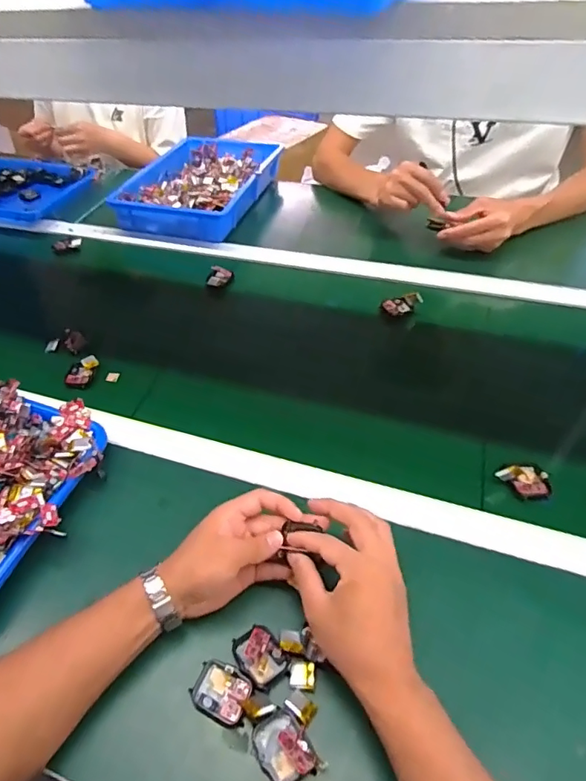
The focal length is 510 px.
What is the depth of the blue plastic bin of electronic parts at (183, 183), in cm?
106.0
